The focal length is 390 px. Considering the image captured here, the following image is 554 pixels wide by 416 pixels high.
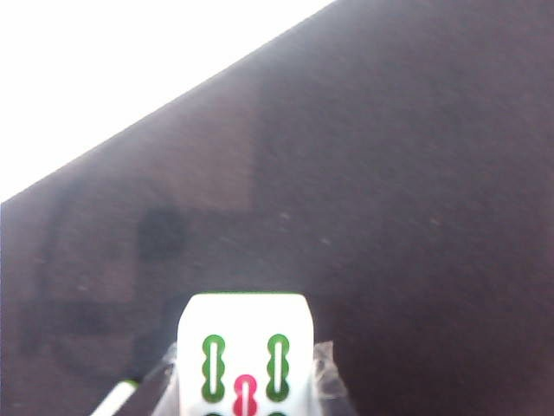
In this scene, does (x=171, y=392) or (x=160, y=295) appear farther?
(x=160, y=295)

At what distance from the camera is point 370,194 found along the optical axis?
115mm

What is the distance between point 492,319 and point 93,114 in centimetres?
13.4

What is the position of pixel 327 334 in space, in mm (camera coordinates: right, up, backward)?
(13, -38, -120)

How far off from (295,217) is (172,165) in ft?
0.129

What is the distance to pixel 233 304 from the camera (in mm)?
104

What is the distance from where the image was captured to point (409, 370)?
12.1cm

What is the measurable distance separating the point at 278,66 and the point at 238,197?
0.129 ft

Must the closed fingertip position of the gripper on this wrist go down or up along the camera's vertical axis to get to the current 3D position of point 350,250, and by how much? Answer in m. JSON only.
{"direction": "up", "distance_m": 0.026}

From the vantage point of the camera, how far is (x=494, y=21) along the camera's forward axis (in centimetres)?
11.0

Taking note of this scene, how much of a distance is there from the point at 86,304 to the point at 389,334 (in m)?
0.093

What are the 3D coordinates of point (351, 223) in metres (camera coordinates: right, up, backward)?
(0.020, -0.004, -0.116)

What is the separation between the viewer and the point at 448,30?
11.0cm

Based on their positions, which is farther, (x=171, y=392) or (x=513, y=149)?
(x=513, y=149)

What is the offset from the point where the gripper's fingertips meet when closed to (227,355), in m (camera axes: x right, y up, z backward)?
(-0.005, 0.001, -0.005)

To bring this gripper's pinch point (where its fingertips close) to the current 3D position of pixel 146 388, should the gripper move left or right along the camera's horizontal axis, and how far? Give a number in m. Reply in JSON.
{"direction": "left", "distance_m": 0.019}

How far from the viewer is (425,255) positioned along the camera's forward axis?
0.117m

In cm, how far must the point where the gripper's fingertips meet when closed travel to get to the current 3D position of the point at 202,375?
1.2

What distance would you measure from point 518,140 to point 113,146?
0.385 feet

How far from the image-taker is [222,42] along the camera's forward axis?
113mm

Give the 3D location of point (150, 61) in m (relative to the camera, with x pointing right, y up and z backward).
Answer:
(-0.039, 0.042, -0.114)

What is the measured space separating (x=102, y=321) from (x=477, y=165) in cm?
12.1

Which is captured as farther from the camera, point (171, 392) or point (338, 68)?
point (338, 68)

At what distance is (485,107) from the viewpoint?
112 mm

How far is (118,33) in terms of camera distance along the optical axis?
0.373 ft
